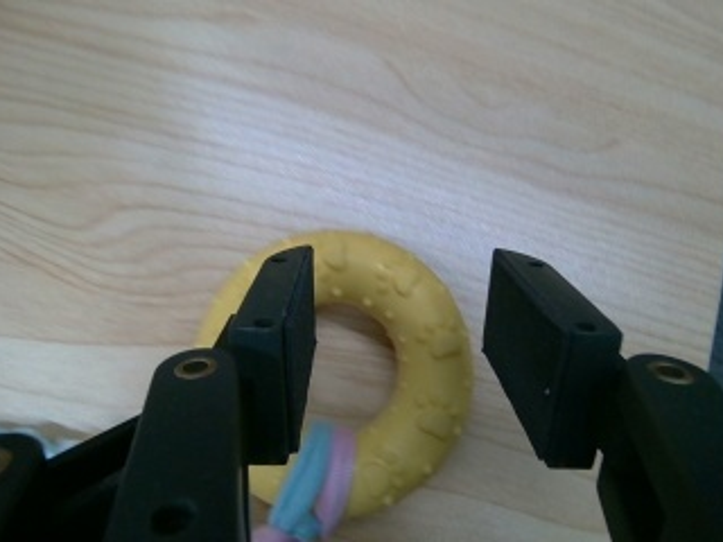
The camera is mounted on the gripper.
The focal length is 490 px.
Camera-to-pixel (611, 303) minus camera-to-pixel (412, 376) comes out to 2.6 centimetres.
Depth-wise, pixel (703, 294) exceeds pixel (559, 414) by 6.8 centimetres.
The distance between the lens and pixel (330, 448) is 10.9 centimetres.
